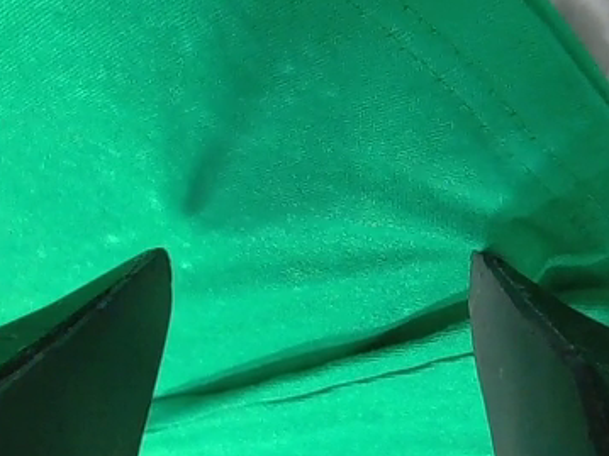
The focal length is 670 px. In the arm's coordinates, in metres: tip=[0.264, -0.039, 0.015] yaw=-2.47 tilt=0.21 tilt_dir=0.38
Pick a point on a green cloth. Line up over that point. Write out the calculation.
Green cloth: at (107, 21)
Spot straight below the gripper: (322, 248)
Error right in the picture: about -0.038 m
Error up in the picture: about 0.055 m
Picture right, in the arm's axes = (cos(yaw), sin(yaw)) = (cos(-2.47), sin(-2.47)) = (-0.783, -0.622)
Picture up, in the arm's axes = (-sin(yaw), cos(yaw)) = (0.622, -0.783)
Move = error right * picture right + error up * picture up = -0.038 * (-0.783, -0.622) + 0.055 * (0.622, -0.783) = (0.064, -0.019) m
Goal = tip + move = (0.264, -0.039) + (0.064, -0.019) = (0.328, -0.058) m
Distance to move = sqrt(0.064^2 + (-0.019)^2) = 0.067 m
Lined up already (within 0.02 m)? 0.067 >= 0.02, so no
